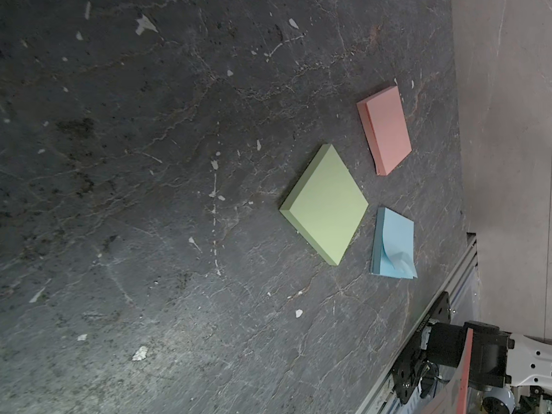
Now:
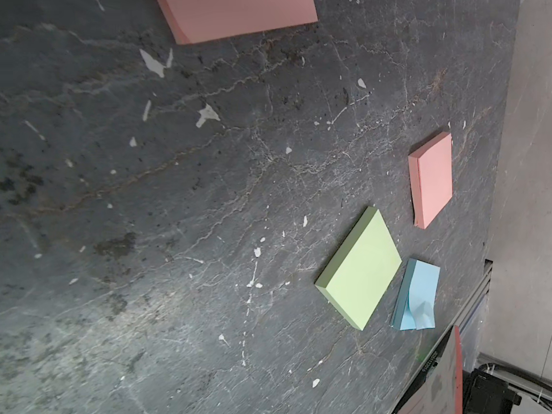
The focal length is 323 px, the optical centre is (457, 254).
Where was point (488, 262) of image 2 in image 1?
[471, 234]
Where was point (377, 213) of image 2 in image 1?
[332, 151]
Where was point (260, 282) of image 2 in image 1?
[222, 194]
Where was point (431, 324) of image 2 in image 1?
[413, 275]
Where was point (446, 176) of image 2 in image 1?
[401, 128]
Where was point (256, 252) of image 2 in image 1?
[213, 164]
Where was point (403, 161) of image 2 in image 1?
[352, 107]
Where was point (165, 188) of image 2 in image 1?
[114, 83]
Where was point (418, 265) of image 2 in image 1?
[387, 212]
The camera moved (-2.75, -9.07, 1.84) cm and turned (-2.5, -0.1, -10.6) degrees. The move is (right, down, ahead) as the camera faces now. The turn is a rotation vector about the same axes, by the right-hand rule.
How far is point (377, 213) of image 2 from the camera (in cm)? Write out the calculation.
In image 1: (332, 151)
Lens distortion: small, but non-square pixels can throw off triangulation
Depth by eye ≈ 27.3 cm
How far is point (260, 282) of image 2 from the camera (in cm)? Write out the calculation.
In image 1: (222, 194)
Lens distortion: small
Corrected for the turn = (222, 194) rotated by (2.5, 0.1, 10.6) degrees = (237, 137)
Parallax in y = 137 - 282 = -145 px
Pixels from centre = 137 - 254 = -117 px
Depth = (focal length · move down - pixels from centre · move ahead) / parallax = (323 · (-9.07) - (-117) · 1.84) / (-145) = (-2929.61 - (-215.28)) / (-145) = -2714.33 / (-145) = 18.7 cm
